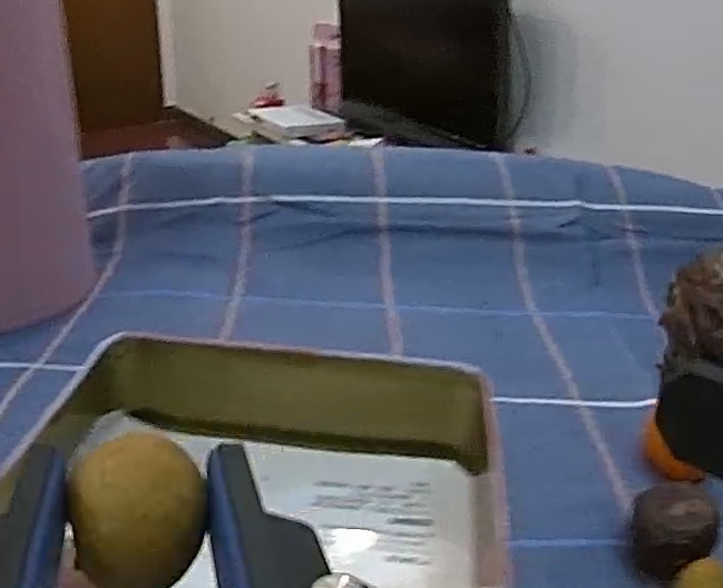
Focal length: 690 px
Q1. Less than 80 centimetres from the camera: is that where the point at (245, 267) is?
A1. Yes

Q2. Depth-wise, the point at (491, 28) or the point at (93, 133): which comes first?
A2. The point at (491, 28) is closest.

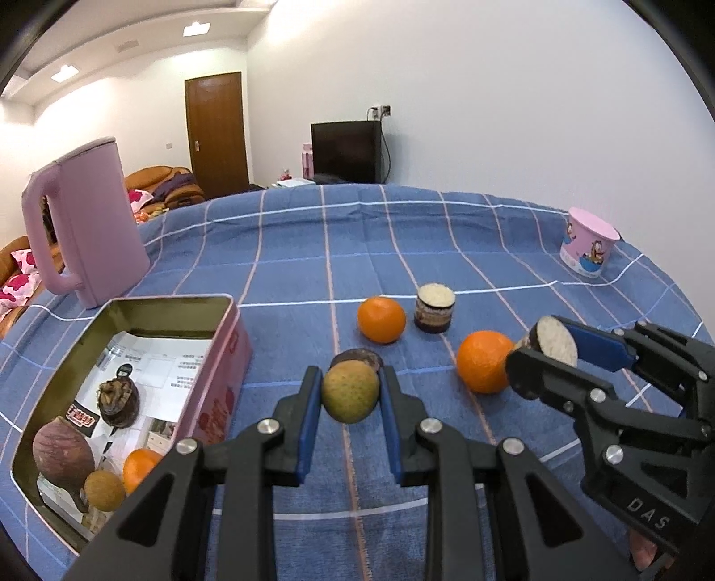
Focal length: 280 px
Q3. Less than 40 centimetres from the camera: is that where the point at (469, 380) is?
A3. Yes

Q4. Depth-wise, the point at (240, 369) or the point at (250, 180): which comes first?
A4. The point at (240, 369) is closest.

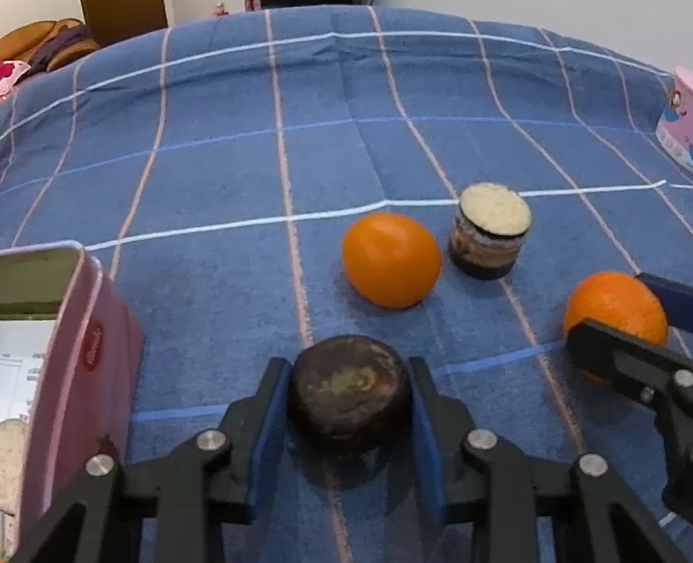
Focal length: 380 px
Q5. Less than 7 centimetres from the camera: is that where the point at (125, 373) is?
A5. No

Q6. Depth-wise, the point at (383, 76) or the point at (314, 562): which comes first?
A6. The point at (314, 562) is closest.

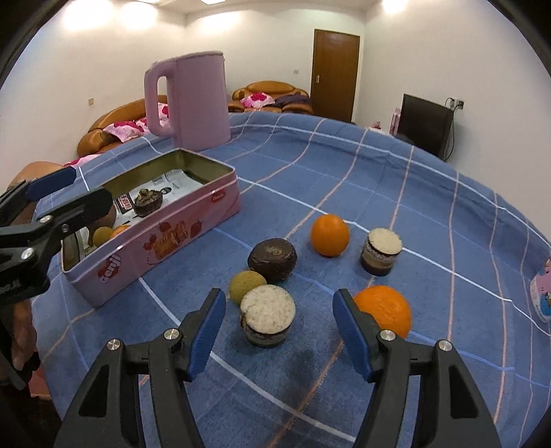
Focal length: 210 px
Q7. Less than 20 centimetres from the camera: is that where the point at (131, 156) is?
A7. No

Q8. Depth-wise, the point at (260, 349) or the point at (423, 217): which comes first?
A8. The point at (260, 349) is closest.

